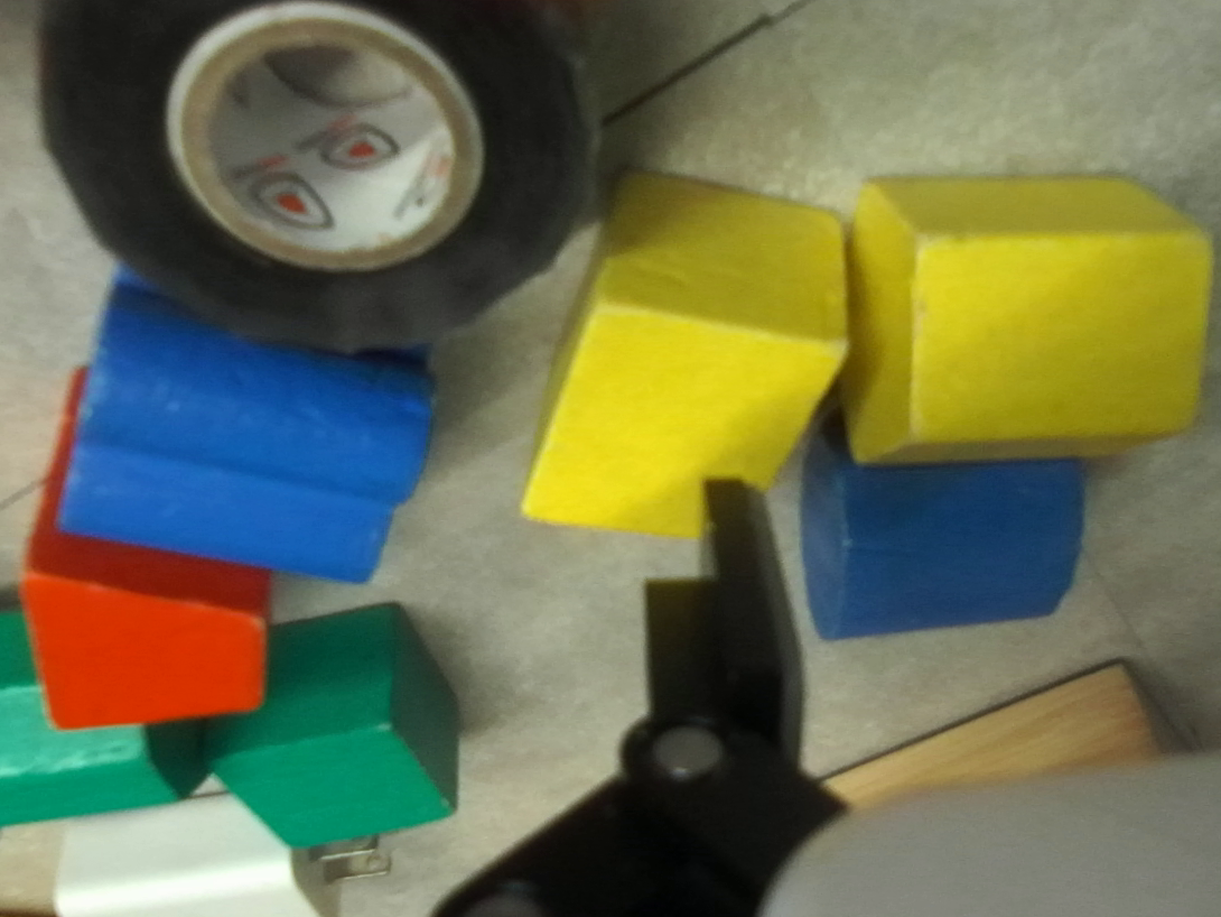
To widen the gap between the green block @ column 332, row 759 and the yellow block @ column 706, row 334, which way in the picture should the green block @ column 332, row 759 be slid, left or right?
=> left
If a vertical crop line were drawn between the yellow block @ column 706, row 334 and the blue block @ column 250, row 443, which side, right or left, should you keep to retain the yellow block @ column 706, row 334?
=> right
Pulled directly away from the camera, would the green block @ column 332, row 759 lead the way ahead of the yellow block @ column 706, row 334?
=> yes
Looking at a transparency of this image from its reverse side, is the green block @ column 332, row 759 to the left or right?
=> right
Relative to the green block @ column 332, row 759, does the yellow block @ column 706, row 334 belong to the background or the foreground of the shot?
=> the foreground
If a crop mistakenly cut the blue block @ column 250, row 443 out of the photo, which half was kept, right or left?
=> right
